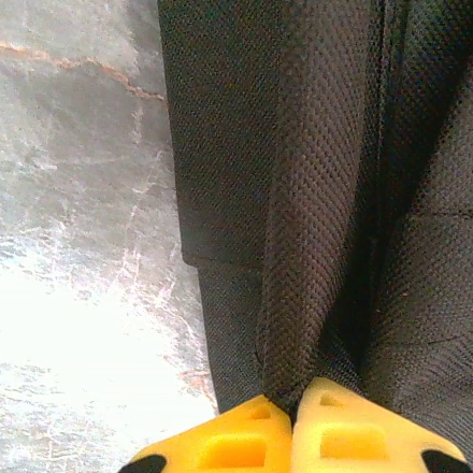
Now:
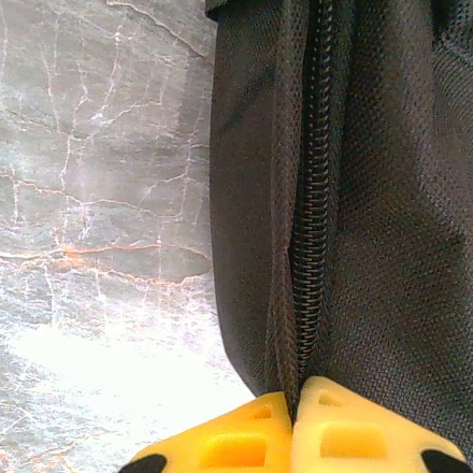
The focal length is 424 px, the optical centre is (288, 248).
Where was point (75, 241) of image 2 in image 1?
hidden
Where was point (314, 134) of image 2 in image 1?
moved
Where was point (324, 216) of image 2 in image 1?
moved
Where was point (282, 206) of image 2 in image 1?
moved
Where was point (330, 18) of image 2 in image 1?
moved
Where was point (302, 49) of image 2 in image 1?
moved
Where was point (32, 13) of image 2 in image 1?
out of view
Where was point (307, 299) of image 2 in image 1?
moved
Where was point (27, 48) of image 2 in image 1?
out of view
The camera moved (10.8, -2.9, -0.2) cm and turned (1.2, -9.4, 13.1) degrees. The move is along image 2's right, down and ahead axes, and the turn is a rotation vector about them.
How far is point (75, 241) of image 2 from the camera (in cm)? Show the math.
In image 1: hidden, so can't triangulate
Depth ≈ 17.1 cm
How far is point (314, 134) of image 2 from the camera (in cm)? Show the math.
In image 1: it moved, so can't triangulate
Depth ≈ 9.1 cm
